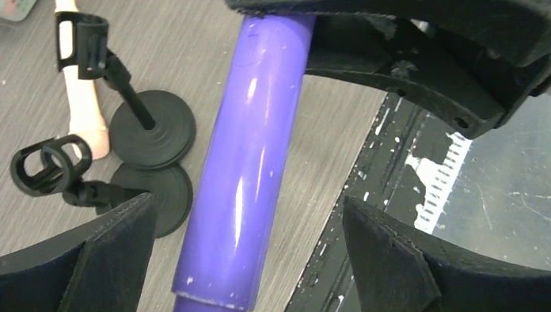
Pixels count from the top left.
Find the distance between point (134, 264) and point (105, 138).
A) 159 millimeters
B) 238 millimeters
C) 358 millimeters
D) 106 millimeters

C

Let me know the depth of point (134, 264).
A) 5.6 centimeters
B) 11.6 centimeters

B

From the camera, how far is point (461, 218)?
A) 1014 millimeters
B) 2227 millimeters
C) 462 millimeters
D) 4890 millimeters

C

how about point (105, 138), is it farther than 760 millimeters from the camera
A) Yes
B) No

B

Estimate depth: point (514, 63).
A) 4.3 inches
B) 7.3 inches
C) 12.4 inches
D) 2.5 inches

A

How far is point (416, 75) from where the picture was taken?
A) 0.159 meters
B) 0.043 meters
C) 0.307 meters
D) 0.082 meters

A

